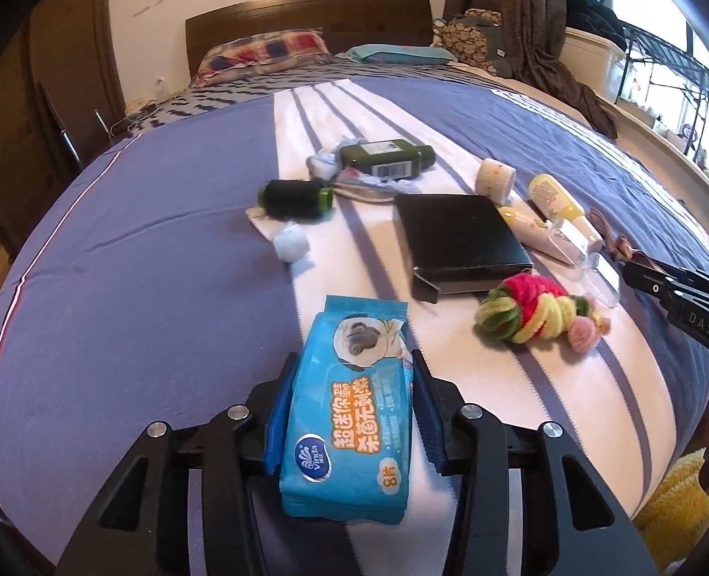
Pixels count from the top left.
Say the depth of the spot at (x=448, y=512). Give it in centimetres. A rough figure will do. That's 8 cm.
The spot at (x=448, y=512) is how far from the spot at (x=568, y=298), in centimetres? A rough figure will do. Best guess: 11 cm.
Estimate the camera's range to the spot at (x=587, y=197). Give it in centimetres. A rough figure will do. The camera is 21 cm from the spot at (x=587, y=197).
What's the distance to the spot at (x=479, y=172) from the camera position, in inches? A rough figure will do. Close to 8 in.
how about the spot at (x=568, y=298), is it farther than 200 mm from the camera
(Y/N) N
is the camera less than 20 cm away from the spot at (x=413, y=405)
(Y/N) Y
